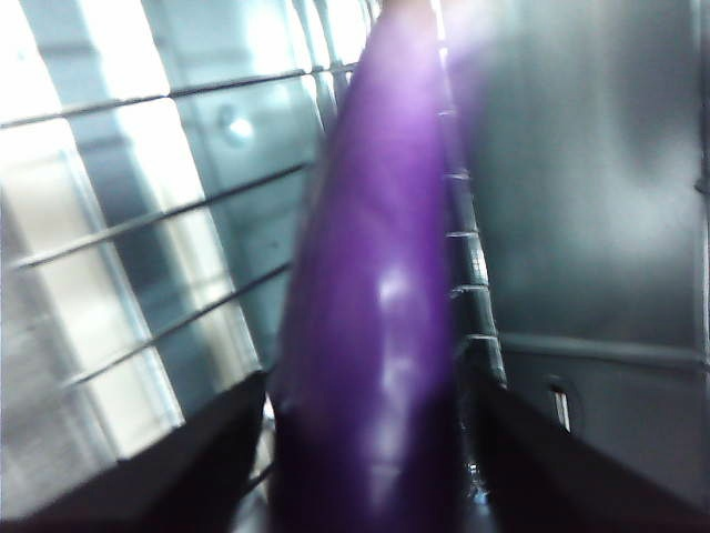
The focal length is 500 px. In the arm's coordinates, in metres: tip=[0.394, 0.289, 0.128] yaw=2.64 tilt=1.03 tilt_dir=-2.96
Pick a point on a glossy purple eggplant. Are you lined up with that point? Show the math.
Glossy purple eggplant: pixel (372, 323)
Where the gripper would land if it went straight down: (148, 376)
Offset right in the image ≈ -0.026 m (measured parallel to the ground, though from here the point appears right of the landing spot)
Offset up in the image ≈ 0.012 m
Image right, in the arm's axes = (cos(yaw), sin(yaw)) = (cos(2.64), sin(2.64)) = (-0.877, 0.481)
Image up, in the arm's axes = (-sin(yaw), cos(yaw)) = (-0.481, -0.877)
Move = offset right · image right + offset up · image up = -0.026 · (-0.877, 0.481) + 0.012 · (-0.481, -0.877) = (0.017, -0.023) m
Target = tip + move = (0.394, 0.289) + (0.017, -0.023) = (0.411, 0.266) m
Length of the move = √(0.017² + (-0.023)²) = 0.029 m
Lined up (within 0.02 m)? 0.029 ≥ 0.02, so no
